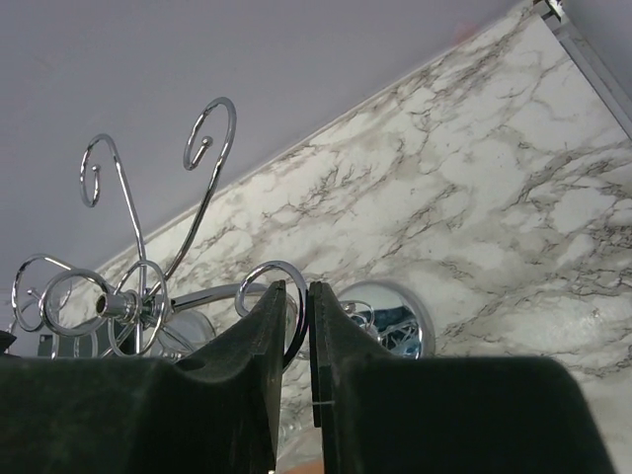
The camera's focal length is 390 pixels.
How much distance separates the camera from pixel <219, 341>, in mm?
90 millimeters
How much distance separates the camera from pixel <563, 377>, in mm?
32 millimeters
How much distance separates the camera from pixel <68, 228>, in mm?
736 millimeters
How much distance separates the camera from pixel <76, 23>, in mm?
411 millimeters
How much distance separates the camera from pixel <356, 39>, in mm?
498 millimeters
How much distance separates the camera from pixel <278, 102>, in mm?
566 millimeters
